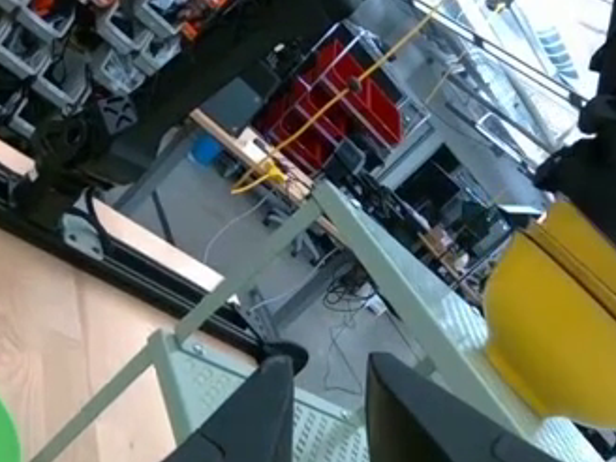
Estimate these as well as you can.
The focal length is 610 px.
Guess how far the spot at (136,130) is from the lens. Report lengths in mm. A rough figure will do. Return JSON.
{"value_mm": 581}

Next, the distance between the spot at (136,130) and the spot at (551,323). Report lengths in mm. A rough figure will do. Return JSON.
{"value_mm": 432}

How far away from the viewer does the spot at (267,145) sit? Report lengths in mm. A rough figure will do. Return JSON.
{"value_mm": 2811}

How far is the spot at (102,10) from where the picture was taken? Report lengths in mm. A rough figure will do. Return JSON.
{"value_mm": 1998}

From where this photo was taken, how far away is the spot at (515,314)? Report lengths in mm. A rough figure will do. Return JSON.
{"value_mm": 291}

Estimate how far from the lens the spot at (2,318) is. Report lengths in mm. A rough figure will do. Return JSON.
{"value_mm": 492}

